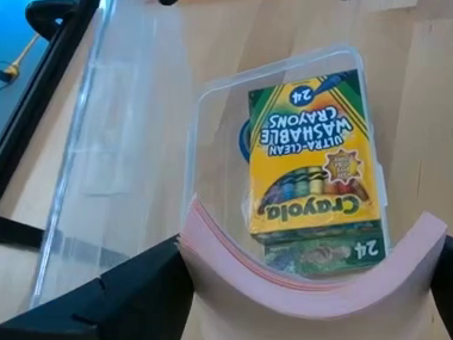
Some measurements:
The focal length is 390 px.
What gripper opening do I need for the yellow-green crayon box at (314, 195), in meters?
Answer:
0.070 m
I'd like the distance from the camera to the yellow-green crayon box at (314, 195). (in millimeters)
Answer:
211 mm
